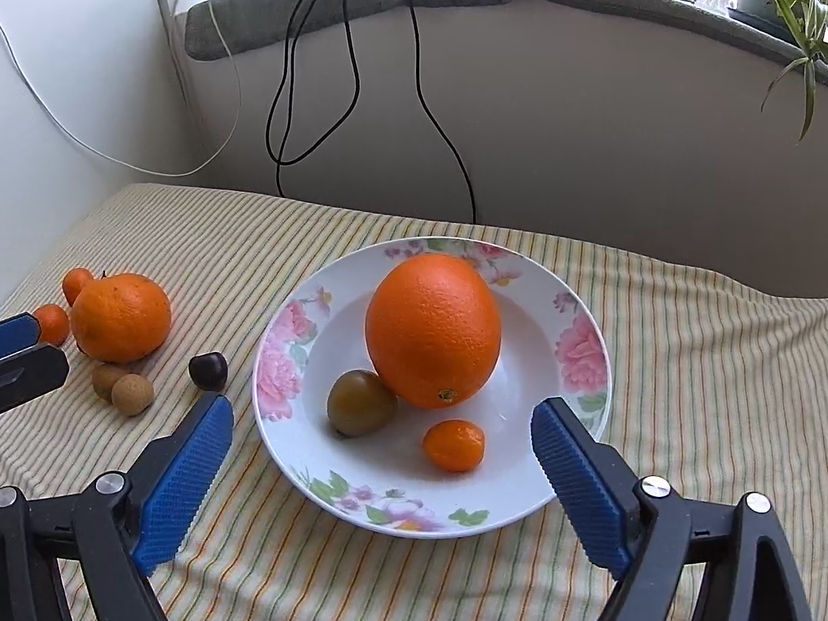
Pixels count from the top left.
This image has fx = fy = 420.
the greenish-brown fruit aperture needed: 3.3cm
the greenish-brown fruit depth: 18.7cm
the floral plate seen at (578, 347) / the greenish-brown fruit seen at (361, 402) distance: 11.4cm
